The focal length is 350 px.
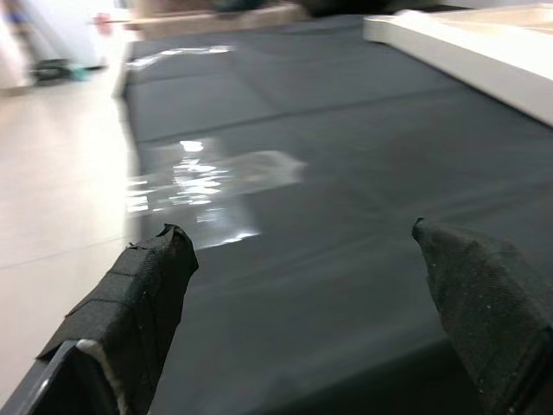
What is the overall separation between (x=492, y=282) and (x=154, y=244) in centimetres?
7.5

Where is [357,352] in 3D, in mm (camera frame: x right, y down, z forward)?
(34, 65, 162)

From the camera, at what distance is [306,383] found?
154mm

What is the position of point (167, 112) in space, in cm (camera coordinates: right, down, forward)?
(-13.1, -11.0, 40.8)

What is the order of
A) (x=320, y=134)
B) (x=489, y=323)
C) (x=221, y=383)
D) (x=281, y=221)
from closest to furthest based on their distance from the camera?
(x=489, y=323) → (x=221, y=383) → (x=281, y=221) → (x=320, y=134)

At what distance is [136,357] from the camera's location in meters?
0.07

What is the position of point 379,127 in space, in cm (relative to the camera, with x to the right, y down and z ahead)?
(9.7, -8.0, 35.2)

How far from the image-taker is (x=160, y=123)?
0.39m

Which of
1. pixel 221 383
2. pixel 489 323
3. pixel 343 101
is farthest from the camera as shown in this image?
pixel 343 101

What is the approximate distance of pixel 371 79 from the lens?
474 millimetres

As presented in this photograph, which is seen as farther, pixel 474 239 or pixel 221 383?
pixel 221 383

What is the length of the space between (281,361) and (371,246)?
0.299ft

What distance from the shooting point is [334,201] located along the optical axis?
10.10 inches

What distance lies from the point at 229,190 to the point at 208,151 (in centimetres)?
6.9

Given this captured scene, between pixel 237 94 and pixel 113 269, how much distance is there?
0.41 m

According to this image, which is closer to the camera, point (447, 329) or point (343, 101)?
point (447, 329)

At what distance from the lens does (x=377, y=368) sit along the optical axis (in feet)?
0.52

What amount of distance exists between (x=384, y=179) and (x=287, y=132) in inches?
4.64

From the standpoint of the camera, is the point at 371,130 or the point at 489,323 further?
the point at 371,130

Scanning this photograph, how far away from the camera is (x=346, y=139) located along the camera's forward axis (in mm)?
334

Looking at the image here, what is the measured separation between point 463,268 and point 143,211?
0.729ft

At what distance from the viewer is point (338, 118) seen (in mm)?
375

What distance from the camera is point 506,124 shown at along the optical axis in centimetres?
34.5
